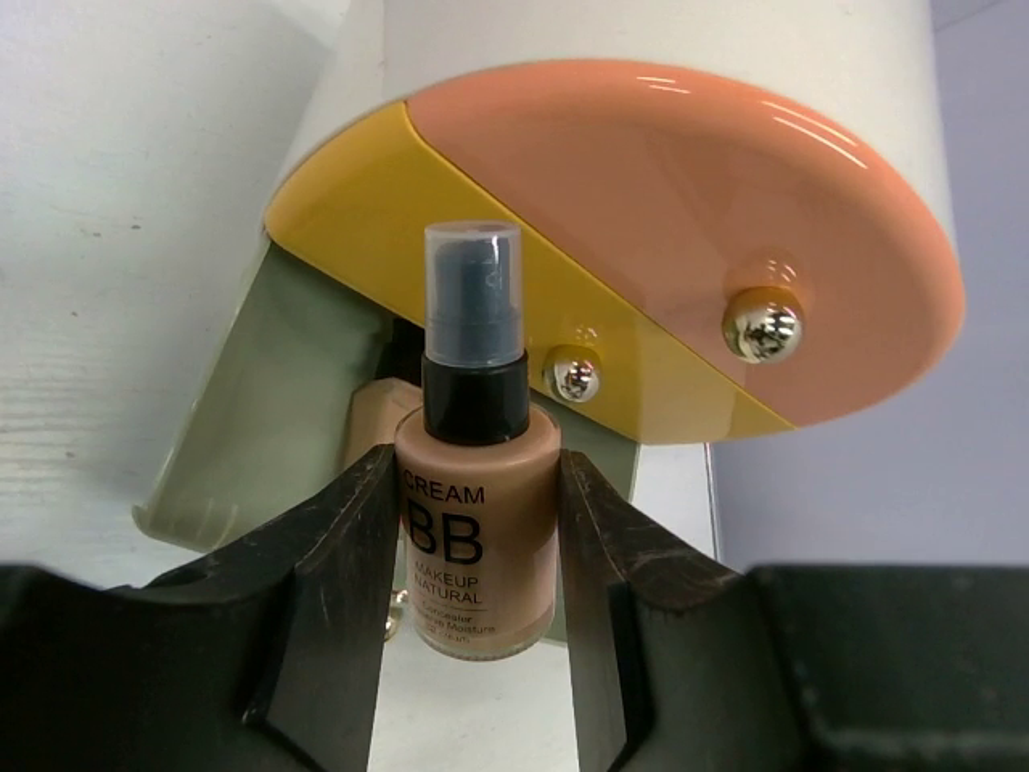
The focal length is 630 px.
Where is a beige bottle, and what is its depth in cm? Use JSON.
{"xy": [476, 454], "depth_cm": 12.9}
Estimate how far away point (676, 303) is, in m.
0.20
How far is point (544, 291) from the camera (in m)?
0.20
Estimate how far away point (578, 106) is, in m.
0.14
